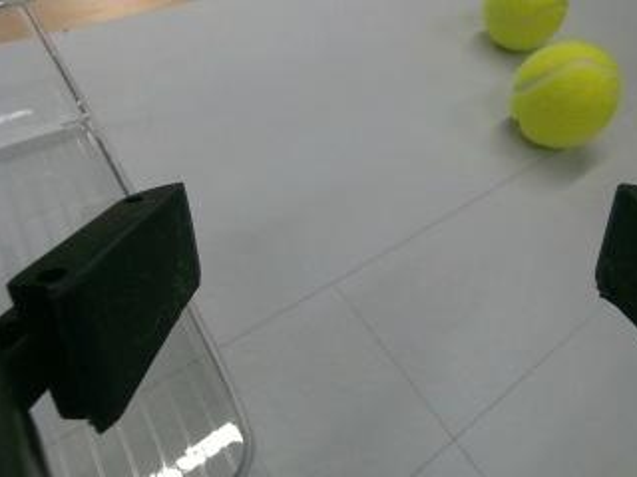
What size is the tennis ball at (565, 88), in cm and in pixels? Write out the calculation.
Actual size ≈ 6.3 cm
Opposite edges: (565, 42), (565, 148)
Size in the image = 148 - 42 = 106 px
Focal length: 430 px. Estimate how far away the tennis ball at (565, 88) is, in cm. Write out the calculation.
Depth = focal length * actual size / size in the image = 430 * 6.3 / 106 = 25.6 cm
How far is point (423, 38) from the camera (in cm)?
36.8
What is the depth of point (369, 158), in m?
0.28
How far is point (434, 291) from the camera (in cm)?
22.5
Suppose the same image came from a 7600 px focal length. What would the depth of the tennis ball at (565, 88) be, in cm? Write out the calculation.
Depth = focal length * actual size / size in the image = 7600 * 6.3 / 106 = 451.7 cm
